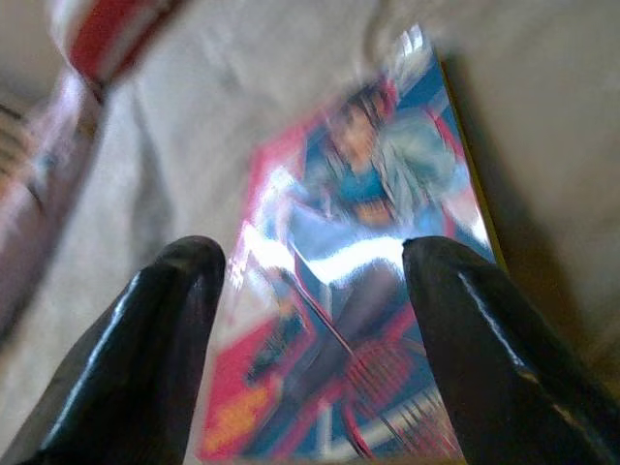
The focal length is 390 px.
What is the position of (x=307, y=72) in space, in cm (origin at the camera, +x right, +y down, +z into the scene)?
(0.0, -13.3, 32.1)

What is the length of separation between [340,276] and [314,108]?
0.154 m

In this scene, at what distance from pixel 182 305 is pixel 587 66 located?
166mm

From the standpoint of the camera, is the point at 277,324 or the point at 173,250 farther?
the point at 277,324

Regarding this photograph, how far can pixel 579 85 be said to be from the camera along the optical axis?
141 millimetres

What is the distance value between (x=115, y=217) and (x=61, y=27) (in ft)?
2.200

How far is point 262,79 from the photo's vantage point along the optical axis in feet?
1.256

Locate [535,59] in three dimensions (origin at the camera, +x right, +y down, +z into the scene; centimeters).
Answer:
(9.8, -7.3, 16.2)

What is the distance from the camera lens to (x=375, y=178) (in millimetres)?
186

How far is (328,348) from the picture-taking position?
15.2cm

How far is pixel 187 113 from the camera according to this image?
49.6 cm

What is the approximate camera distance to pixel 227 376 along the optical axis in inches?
7.37

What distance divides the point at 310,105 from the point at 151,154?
0.304 m

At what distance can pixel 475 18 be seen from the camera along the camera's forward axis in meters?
0.204

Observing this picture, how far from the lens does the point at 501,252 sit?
0.428ft

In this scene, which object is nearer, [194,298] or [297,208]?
[194,298]

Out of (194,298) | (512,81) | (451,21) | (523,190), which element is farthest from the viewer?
(451,21)

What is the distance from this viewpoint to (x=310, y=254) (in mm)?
190

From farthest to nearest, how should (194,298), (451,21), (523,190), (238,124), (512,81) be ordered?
(238,124)
(451,21)
(512,81)
(523,190)
(194,298)

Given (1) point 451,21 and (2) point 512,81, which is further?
(1) point 451,21

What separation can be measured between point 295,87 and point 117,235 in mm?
272

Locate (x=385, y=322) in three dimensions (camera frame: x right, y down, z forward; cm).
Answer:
(2.8, 3.4, 14.1)

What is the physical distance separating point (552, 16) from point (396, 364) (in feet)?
0.544
